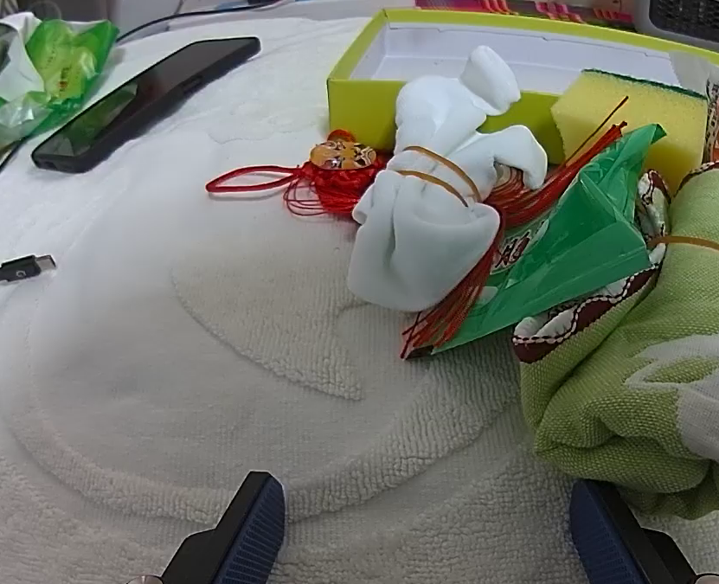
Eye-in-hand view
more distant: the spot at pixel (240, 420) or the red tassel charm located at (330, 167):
The red tassel charm located at (330, 167)
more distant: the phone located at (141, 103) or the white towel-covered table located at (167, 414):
The phone
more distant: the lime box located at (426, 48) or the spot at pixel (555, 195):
The lime box located at (426, 48)
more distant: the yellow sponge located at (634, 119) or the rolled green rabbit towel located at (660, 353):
The yellow sponge
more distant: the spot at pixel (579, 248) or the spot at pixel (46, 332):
The spot at pixel (46, 332)
